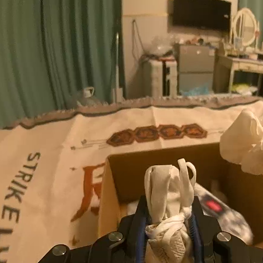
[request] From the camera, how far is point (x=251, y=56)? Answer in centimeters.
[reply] Approximately 169.9 cm.
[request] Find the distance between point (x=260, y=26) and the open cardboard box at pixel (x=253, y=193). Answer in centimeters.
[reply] Approximately 255.9 cm.
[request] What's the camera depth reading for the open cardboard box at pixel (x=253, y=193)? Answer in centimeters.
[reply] Approximately 21.4 cm.
